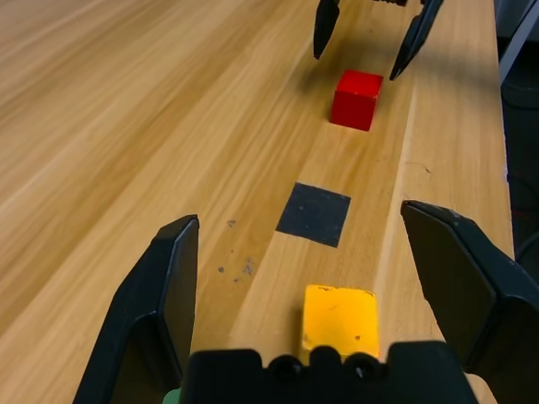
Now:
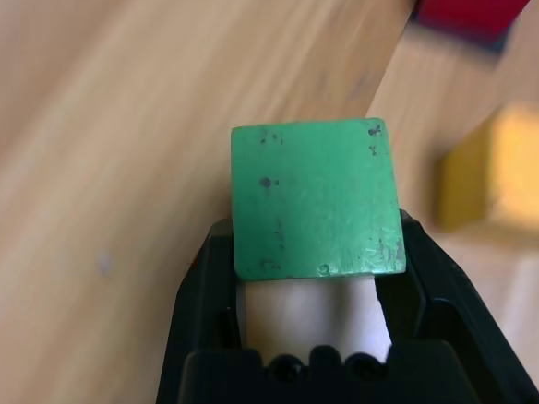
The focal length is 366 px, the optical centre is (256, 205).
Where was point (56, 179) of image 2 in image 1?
[34, 346]
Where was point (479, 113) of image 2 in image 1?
[324, 280]
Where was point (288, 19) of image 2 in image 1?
[202, 227]
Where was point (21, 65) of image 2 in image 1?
[22, 266]
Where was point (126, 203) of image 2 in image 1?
[83, 360]
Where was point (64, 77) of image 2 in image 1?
[50, 272]
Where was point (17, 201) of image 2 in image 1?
[3, 365]
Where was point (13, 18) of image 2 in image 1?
[22, 235]
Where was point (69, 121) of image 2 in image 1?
[50, 303]
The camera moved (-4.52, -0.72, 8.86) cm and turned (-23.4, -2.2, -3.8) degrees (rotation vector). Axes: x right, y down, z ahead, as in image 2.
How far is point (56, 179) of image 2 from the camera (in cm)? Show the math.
Match in image 1: (34, 346)
Lens distortion: small
With the camera's turn undone = (34, 346) rotated by (23.4, 2.2, 3.8) degrees = (62, 176)
Disparity in x = 62 - 56 = 6 px, too small to triangulate
Estimated depth ≈ 16.3 cm
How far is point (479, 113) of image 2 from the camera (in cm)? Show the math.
Match in image 1: (324, 280)
Lens distortion: small
With the camera's turn undone = (324, 280) rotated by (23.4, 2.2, 3.8) degrees = (339, 133)
Disparity in x = 339 - 479 = -140 px
Pixels from centre = 339 - 256 = 83 px
Depth = (focal length * move right - pixels from centre * move ahead) / disparity = (366 * (-4.52) - 83 * 8.86) / (-140) = (-1654.32 - 735.38) / (-140) = -2389.7 / (-140) = 17.1 cm
